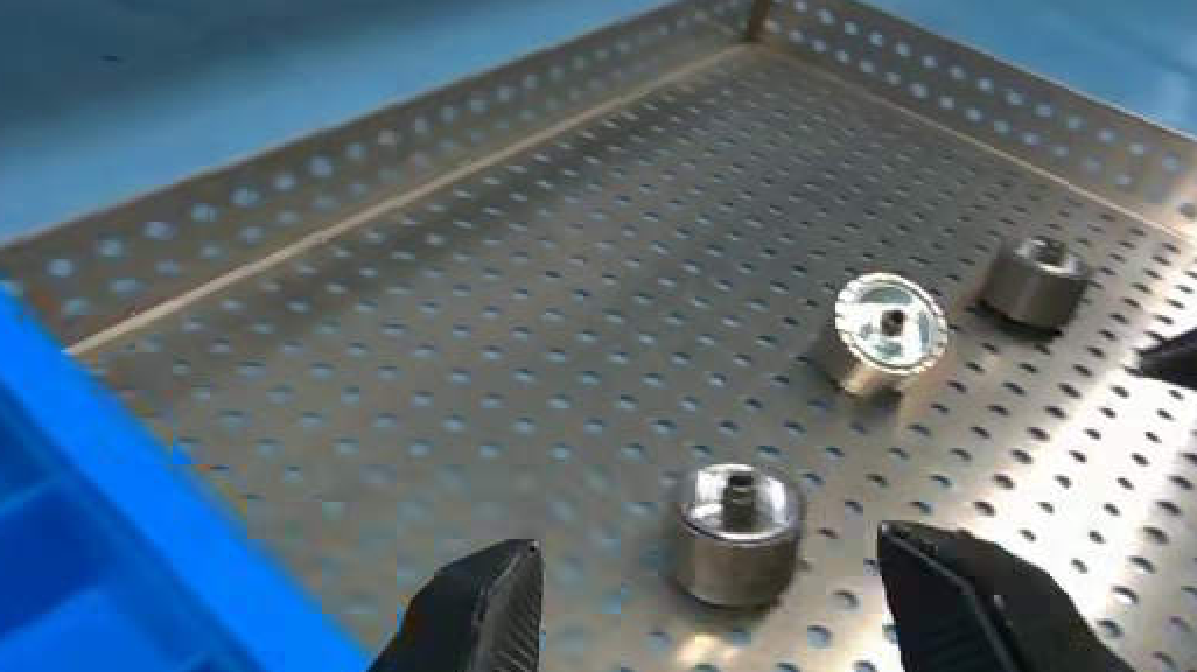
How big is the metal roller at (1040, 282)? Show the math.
Real span ≈ 3.7 cm
Endpoints: (994, 259), (1080, 302)
Span in pixels = √((1080 - 994)² + (302 - 259)²) = 96 px
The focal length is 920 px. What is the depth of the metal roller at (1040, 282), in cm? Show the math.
Depth = focal length × real span / span in pixels = 920 × 3.7 / 96 = 35.5 cm
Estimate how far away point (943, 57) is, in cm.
45.6
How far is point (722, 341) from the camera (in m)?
0.328
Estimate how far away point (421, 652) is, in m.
0.079
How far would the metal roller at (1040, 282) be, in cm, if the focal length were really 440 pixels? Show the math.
Depth = focal length × real span / span in pixels = 440 × 3.7 / 96 = 17.0 cm
